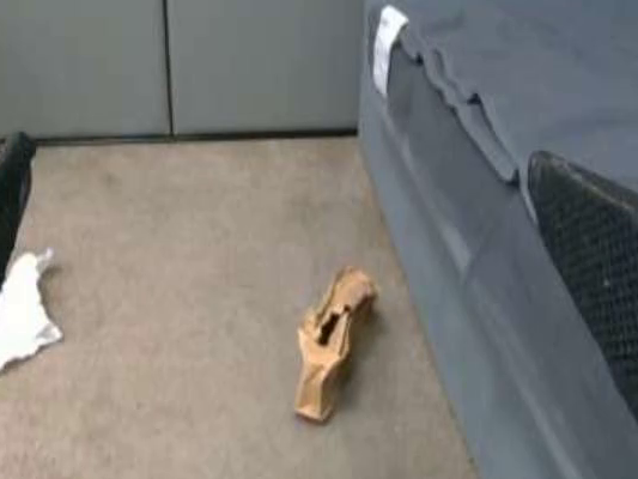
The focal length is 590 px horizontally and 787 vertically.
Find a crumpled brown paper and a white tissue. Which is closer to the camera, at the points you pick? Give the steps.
Crumpled brown paper: pixel (329, 343), depth ~ 69.6 cm
White tissue: pixel (17, 315), depth ~ 80.4 cm
Compare the depths: 69.6 < 80.4
Closer: crumpled brown paper
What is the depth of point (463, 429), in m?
0.63
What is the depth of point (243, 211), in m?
1.02
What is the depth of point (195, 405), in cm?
70.3
